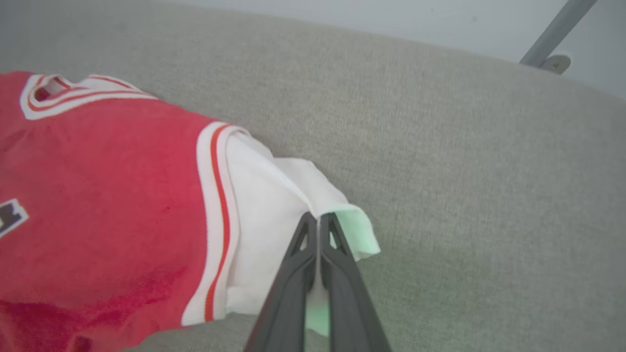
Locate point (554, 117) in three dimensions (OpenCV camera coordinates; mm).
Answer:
(240, -59, 228)

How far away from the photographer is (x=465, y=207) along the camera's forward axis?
18.5cm

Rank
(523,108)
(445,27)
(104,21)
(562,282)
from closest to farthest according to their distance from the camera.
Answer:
1. (562,282)
2. (523,108)
3. (104,21)
4. (445,27)

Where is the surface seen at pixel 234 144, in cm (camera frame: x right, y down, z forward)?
(-4.3, -1.7, 13.5)

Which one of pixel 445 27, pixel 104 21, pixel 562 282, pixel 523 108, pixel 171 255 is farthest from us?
pixel 445 27

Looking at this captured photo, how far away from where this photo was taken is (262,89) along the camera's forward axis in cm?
23.6

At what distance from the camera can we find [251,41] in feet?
0.89

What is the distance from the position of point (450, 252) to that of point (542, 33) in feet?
1.39

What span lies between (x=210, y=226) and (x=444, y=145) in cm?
19.6

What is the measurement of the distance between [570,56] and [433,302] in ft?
1.69

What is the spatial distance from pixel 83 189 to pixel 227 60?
0.18 meters

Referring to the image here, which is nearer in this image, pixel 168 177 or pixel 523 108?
pixel 168 177

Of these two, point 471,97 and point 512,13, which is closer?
point 471,97

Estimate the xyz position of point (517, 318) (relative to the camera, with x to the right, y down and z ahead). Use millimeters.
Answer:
(138, 95, 155)

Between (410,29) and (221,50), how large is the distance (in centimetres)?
31.4

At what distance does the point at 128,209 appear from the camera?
0.459ft

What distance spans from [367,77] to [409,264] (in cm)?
18.0

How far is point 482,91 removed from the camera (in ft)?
0.79

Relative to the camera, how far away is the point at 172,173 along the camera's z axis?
5.46 inches

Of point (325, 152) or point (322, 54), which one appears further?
point (322, 54)

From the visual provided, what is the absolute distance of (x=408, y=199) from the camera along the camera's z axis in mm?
187

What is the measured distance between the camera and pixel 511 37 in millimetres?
368

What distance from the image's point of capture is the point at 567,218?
18.3 centimetres
